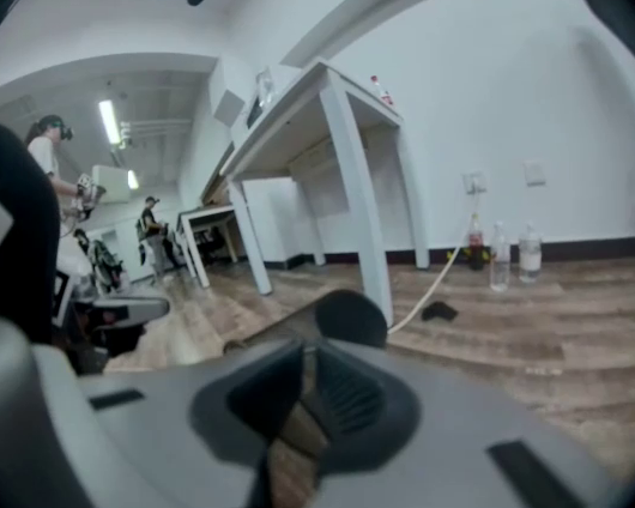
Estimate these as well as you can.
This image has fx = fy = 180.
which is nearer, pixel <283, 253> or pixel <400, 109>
pixel <400, 109>
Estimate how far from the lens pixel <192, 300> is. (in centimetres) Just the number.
123.2
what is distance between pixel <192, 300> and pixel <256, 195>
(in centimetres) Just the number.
103.6
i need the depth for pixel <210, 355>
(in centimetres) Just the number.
52.5
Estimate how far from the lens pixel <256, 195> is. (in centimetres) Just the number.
146.8
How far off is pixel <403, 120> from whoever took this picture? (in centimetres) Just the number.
71.3
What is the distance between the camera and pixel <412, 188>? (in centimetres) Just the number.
76.4
